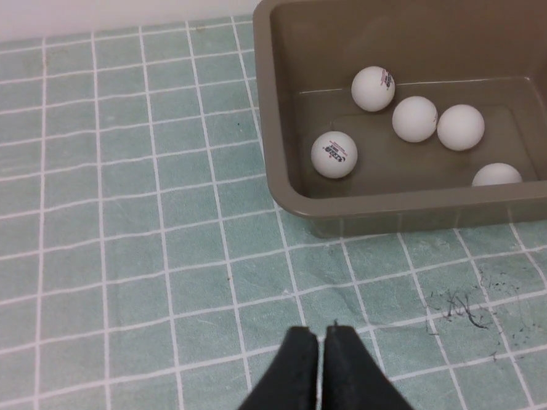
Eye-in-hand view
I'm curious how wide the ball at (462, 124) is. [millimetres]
40

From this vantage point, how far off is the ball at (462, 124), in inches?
18.9

